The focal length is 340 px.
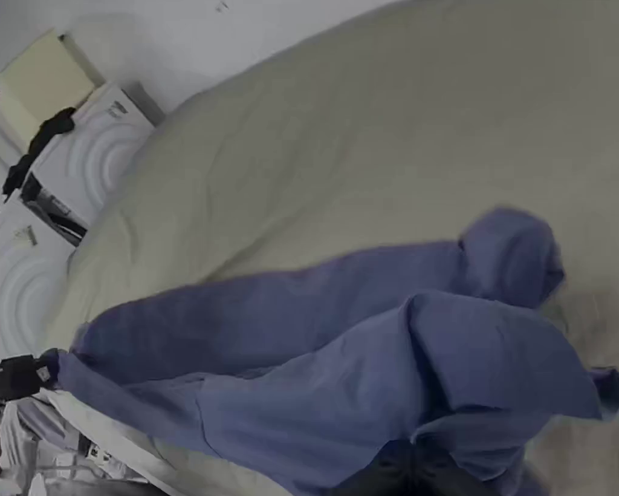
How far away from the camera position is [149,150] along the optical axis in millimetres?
1132

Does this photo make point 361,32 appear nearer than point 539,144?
No

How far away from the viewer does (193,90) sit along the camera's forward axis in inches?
56.60

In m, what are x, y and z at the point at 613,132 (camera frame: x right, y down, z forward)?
(0.233, -0.107, 0.192)

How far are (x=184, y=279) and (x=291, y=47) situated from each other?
3.062 feet

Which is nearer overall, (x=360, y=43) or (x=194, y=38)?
(x=360, y=43)

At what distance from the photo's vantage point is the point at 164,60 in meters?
1.345

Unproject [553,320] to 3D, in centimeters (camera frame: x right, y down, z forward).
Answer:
(13.1, 3.8, 15.0)

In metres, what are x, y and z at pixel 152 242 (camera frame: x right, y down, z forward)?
(-0.261, -0.015, 0.542)

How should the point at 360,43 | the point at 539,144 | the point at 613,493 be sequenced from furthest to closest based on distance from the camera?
the point at 360,43 > the point at 539,144 > the point at 613,493

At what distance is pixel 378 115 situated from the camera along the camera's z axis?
0.380 meters

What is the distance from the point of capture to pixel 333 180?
34.1cm

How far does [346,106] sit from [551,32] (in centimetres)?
30.2

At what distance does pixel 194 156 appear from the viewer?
27.08 inches

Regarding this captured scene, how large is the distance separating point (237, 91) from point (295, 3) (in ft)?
1.339

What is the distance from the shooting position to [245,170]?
48.0 centimetres

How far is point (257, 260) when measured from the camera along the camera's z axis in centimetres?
33.2

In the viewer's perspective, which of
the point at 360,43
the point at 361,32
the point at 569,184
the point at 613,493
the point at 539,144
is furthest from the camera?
the point at 361,32

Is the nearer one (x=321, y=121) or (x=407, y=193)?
(x=407, y=193)

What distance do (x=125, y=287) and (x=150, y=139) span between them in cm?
98.7

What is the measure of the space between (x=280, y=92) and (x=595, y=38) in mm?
542

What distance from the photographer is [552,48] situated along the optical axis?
304mm

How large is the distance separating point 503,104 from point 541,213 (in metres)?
0.150
